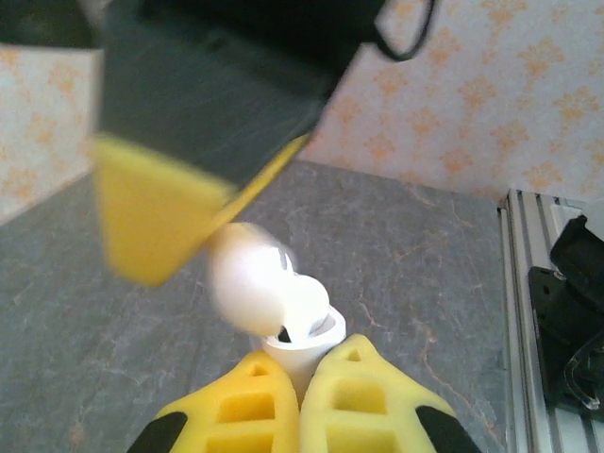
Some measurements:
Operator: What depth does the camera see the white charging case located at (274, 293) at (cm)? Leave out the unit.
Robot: 8.5
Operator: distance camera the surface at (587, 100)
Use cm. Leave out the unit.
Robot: 55.0
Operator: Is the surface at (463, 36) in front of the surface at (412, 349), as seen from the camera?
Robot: no
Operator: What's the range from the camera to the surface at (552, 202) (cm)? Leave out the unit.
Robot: 62.7
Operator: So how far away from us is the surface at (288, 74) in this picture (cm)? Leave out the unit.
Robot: 9.9
